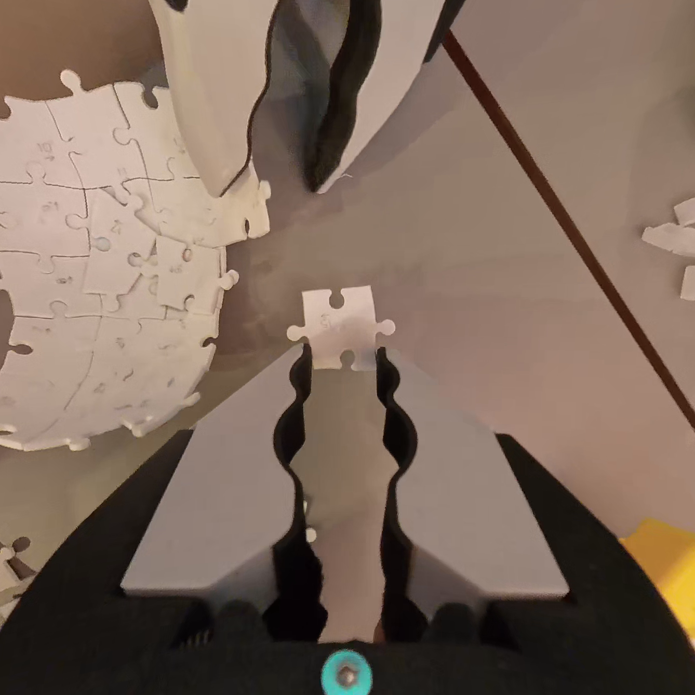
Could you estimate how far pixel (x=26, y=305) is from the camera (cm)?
16.0 cm.

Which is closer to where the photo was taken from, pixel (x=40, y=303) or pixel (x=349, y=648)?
Pixel (x=349, y=648).

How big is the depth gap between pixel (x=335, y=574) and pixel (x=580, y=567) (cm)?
11.4 cm.

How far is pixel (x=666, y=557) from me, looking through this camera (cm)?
14.2 cm.

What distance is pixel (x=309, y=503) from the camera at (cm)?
17.8 cm.

